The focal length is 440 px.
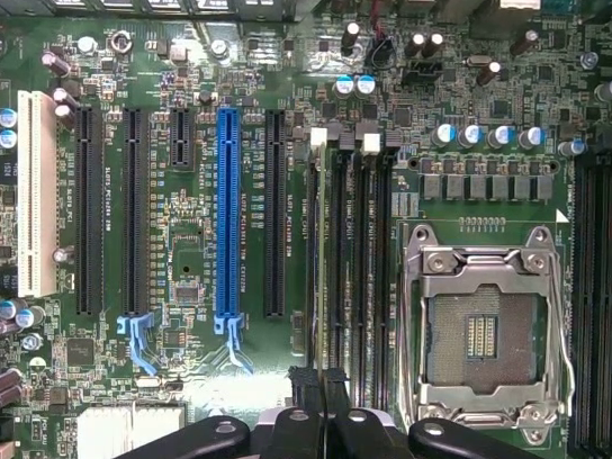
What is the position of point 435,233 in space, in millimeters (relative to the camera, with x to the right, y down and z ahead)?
(60, 2, 204)

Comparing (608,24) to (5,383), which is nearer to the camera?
(5,383)

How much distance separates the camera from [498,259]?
201 millimetres

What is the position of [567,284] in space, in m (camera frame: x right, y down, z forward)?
(0.123, 0.026, 0.207)

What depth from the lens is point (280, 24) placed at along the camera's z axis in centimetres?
20.2

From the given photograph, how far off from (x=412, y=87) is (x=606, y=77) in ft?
0.306

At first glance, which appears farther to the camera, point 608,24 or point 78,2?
point 608,24

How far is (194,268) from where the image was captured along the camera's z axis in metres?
0.198

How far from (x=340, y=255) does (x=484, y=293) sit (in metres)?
0.068

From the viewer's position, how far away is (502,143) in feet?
0.653

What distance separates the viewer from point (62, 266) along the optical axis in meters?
0.195

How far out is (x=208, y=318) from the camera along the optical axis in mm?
198

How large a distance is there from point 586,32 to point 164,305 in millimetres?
233

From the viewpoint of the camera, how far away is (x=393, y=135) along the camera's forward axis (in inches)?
7.33

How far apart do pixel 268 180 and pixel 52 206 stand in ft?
0.312

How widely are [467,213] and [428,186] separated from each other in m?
0.023

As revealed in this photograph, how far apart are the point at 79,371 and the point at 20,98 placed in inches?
4.74

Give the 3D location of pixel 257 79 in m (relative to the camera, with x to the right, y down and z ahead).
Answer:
(-0.022, -0.068, 0.201)

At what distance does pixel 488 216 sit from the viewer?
0.674ft

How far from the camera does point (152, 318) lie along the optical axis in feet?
0.646
